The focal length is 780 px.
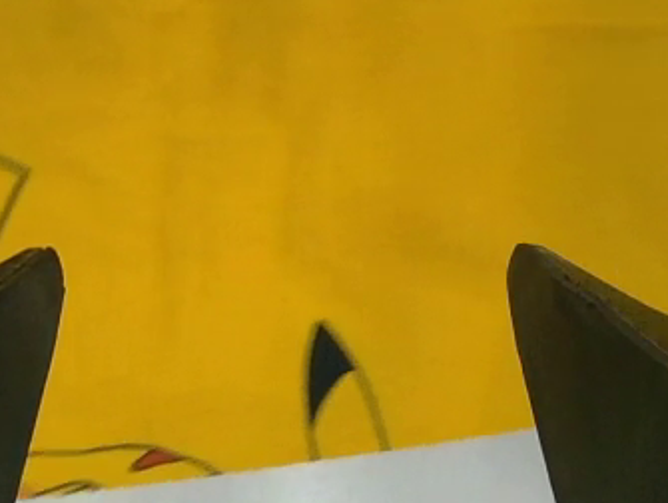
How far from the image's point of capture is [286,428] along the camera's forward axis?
0.345m

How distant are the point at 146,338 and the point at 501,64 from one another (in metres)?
0.171

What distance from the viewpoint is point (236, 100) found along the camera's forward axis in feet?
0.876

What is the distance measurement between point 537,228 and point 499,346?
0.059 meters

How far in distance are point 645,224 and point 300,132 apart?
16.6 centimetres

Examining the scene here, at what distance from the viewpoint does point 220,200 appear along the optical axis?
283 mm

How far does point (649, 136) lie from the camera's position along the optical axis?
32.8 centimetres

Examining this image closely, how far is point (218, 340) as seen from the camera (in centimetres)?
31.2

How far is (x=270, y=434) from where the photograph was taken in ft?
1.129

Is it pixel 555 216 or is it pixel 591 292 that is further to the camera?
pixel 555 216

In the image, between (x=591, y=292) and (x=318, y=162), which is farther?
(x=318, y=162)

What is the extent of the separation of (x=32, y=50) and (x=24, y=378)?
0.147m

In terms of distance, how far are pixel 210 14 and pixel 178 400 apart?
157 millimetres

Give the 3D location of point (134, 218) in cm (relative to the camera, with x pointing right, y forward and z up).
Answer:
(-7.2, 27.7, 1.2)

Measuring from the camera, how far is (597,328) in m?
0.110

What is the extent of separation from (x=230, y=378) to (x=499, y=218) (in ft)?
0.420

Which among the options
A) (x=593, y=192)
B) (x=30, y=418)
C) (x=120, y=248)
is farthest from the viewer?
(x=593, y=192)

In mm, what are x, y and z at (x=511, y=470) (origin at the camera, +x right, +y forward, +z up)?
(86, 401, -106)

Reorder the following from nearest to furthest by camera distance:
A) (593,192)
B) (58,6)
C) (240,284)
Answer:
(58,6) < (240,284) < (593,192)

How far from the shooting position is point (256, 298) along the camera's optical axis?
308 mm

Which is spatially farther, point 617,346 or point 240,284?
point 240,284

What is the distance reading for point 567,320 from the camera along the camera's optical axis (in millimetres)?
122

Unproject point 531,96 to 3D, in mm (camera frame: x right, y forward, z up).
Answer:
(76, 302, 60)
